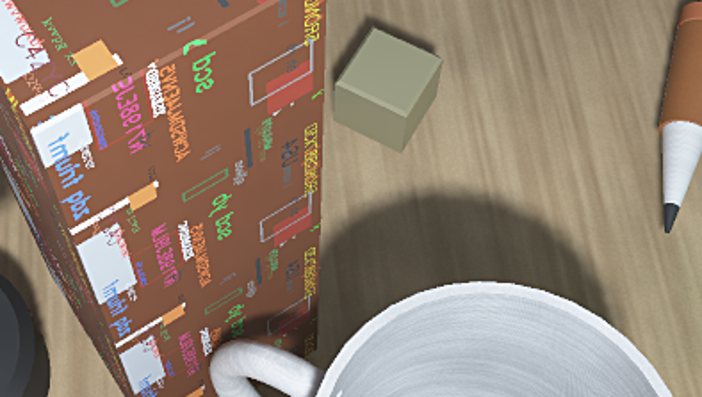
Weighing the box near column 132, row 70 against the point at column 32, row 291 for camera distance, the nearer is the box near column 132, row 70.
The distance from the camera to the marker near column 690, row 97 is 0.44 meters.
Relative to the camera, the block near column 387, row 89 is deeper than the point at column 510, row 310 by 0.11 meters.
The estimated depth of the point at column 25, row 381 from the camera is 0.37 meters.
From the viewpoint of this photo, the point at column 672, row 24 is 0.48 meters away.
The point at column 408, row 68 has a depth from the camera of 0.43 meters.
Between the point at column 531, row 380 and the point at column 654, row 292, the one more in the foreground is the point at column 531, row 380.
